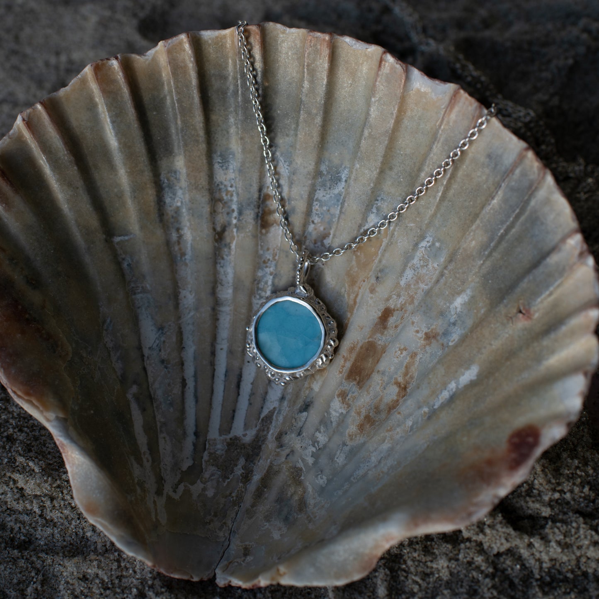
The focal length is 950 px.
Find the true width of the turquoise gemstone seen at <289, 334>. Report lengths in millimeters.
13

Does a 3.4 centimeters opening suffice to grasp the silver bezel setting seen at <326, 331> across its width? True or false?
true

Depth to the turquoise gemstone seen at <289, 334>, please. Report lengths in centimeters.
17.0

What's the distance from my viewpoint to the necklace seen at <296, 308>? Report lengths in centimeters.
17.1

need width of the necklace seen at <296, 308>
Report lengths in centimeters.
1.5

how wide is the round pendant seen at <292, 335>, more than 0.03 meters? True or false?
false

